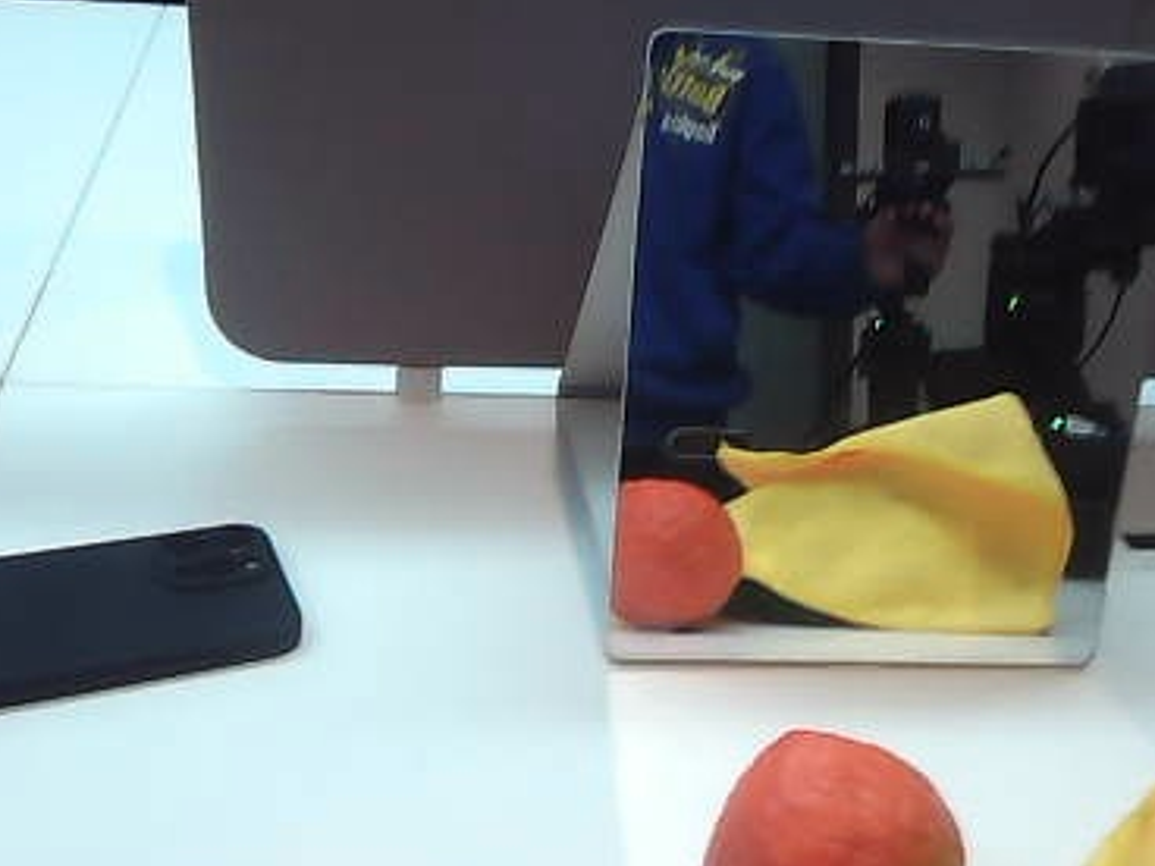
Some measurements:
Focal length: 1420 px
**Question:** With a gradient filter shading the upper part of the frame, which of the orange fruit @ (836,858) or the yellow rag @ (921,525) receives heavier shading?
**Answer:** the yellow rag

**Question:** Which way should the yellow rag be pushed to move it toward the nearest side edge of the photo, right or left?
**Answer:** right

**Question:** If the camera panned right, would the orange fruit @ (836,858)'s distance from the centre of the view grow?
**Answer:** no

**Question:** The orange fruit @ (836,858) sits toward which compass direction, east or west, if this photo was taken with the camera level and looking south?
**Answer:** west

